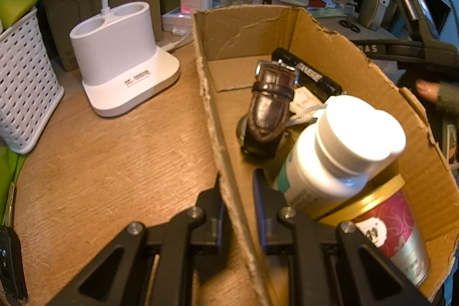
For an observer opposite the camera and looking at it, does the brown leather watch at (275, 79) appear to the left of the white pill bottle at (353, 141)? No
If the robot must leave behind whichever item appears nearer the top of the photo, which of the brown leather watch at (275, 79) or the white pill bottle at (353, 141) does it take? The white pill bottle
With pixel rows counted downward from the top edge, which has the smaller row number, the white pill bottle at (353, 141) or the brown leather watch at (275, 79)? The brown leather watch
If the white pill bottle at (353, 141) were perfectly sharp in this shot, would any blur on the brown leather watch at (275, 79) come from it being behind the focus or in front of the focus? Behind the focus
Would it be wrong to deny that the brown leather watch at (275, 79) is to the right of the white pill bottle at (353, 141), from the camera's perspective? No
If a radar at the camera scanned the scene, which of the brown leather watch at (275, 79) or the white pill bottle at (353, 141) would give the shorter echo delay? The white pill bottle
